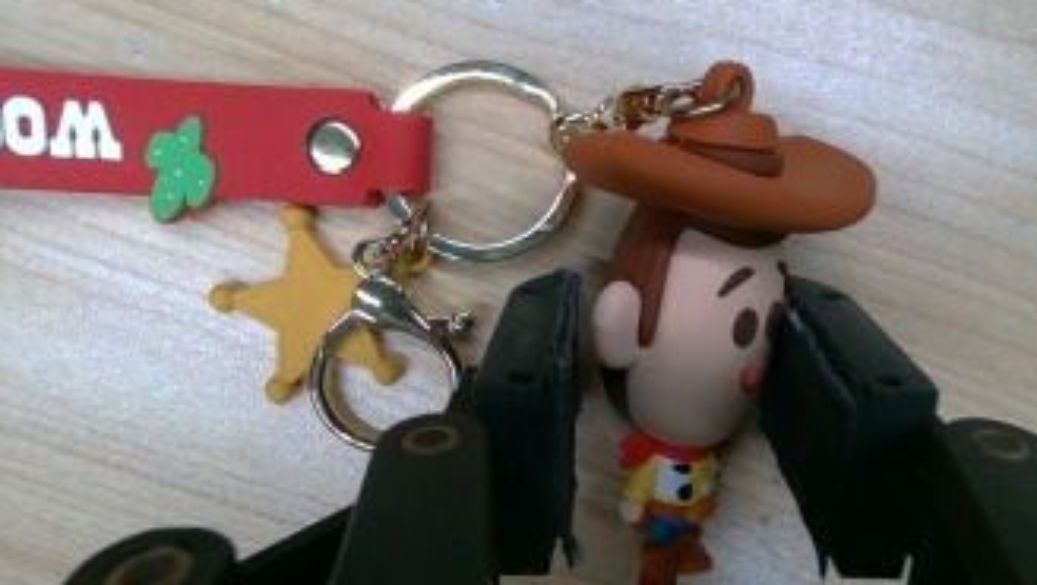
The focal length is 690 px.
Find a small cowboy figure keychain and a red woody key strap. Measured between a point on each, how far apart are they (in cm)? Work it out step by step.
Small cowboy figure keychain: at (735, 188), depth ≈ 7.4 cm
Red woody key strap: at (175, 140), depth ≈ 9.6 cm
Offset across the image ≈ 7.5 cm
Depth offset = 9.6 − 7.4 = 2.2 cm
Distance = √(offset across the image² + depth offset²) = √(7.5² + 2.2²) = 7.8 cm
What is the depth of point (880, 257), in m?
0.112
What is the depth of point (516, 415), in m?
0.071
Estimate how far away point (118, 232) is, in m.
0.103
